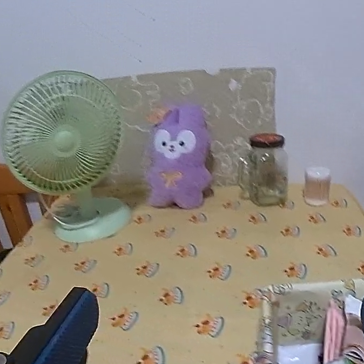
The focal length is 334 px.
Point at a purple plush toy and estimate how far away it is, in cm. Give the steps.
Location: (177, 163)
Edges: (179, 106), (179, 208)
Apparent span = 208 - 106 = 102 px
Physical span ≈ 22.7 cm
Depth = focal length × physical span / apparent span = 334 × 22.7 / 102 = 74.3 cm
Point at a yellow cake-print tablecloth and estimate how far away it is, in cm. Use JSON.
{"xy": [188, 275], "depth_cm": 50.6}
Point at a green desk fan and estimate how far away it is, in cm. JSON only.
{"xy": [61, 159], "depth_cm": 49.1}
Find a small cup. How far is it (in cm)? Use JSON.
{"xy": [317, 185], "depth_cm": 68.4}
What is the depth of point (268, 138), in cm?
67.7
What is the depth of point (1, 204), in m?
0.817
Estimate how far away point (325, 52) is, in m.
0.684
